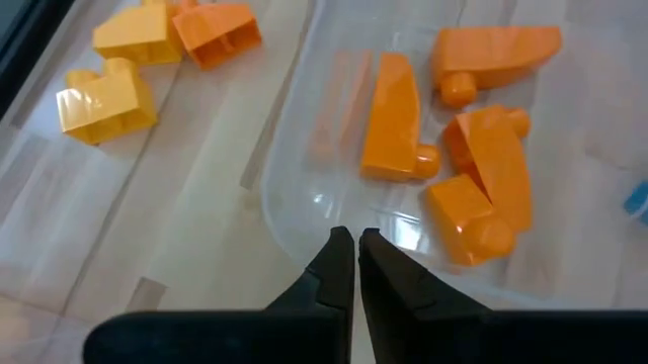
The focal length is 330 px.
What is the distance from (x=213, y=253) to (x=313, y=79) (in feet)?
0.565

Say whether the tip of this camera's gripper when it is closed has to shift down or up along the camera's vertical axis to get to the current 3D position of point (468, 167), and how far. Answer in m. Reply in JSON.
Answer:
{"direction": "up", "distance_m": 0.032}

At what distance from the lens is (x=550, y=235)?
258 mm

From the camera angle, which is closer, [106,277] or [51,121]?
[106,277]

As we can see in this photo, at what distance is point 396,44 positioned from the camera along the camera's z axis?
0.978 ft

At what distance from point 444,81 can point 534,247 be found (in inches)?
5.88

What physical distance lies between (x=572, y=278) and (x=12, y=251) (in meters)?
0.451

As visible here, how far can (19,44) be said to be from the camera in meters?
0.291

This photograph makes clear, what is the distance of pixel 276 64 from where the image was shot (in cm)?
29.8

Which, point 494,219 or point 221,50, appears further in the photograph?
point 221,50

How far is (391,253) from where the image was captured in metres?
0.084

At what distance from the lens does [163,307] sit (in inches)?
10.07

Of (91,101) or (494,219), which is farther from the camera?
(91,101)

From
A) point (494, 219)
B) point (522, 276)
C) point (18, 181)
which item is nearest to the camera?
point (494, 219)

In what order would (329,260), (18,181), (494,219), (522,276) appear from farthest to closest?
(18,181) → (522,276) → (494,219) → (329,260)

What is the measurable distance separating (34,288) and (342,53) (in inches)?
12.79

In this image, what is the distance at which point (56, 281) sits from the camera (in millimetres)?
262

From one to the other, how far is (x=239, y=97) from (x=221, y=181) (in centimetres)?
7.8

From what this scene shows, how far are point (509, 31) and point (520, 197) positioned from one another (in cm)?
13.4

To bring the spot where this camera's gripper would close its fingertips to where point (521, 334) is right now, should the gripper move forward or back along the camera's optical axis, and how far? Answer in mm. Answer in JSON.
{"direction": "back", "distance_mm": 74}

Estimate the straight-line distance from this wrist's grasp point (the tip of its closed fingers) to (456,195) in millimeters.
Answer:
149

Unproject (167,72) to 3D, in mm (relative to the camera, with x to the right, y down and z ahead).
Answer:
(-146, -104, 299)

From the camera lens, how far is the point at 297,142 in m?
0.282

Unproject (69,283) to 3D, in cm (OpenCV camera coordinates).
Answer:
(-20.8, 8.0, 26.2)

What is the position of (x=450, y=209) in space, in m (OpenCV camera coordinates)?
(0.086, 0.017, 0.228)

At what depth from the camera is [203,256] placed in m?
0.263

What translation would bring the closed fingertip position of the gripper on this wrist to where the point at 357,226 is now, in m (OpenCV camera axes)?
(0.015, 0.015, 0.155)
